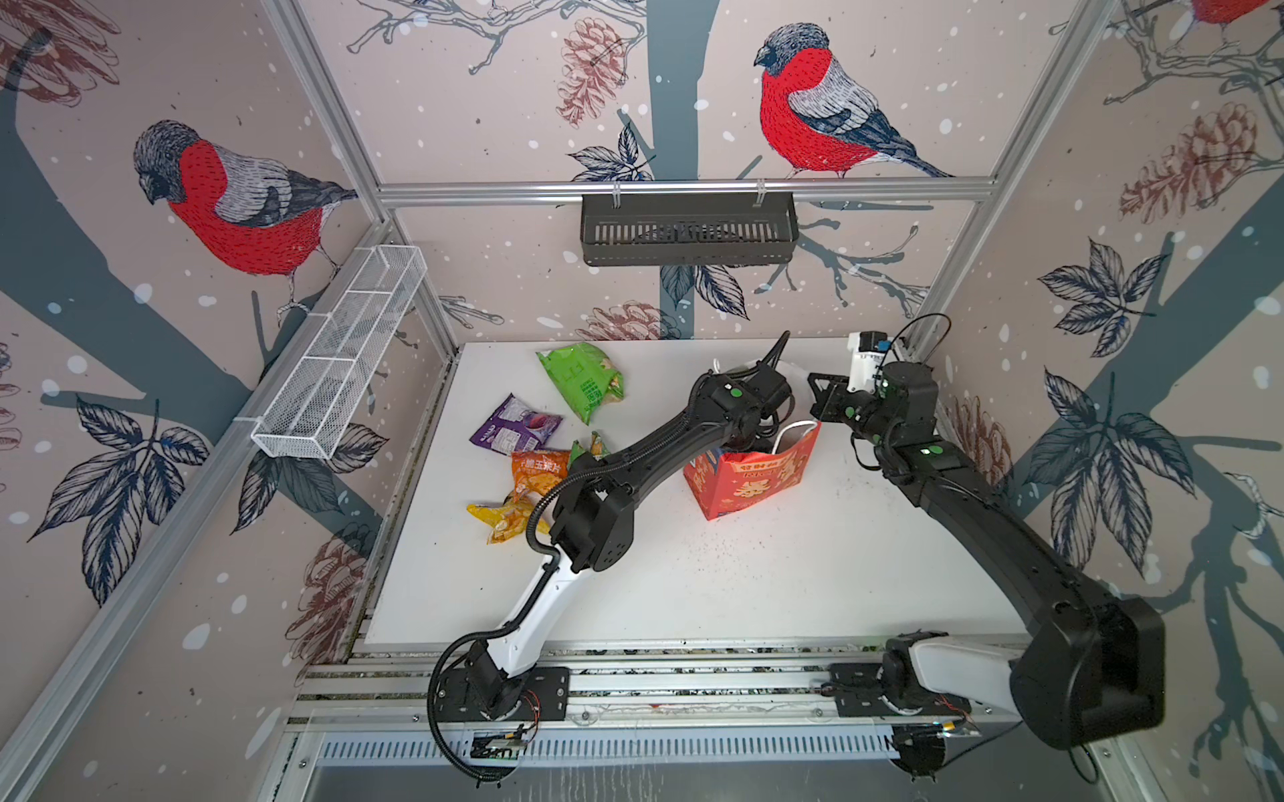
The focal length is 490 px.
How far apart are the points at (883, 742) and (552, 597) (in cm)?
53.7
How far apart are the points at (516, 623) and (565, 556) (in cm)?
11.6
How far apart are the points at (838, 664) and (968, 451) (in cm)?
57.5
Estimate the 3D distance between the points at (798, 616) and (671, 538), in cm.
25.4
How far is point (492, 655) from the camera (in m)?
0.644
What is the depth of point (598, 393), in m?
1.050
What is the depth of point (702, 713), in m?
0.732
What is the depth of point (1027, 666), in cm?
43.5
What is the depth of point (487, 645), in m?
0.647
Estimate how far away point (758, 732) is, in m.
0.716
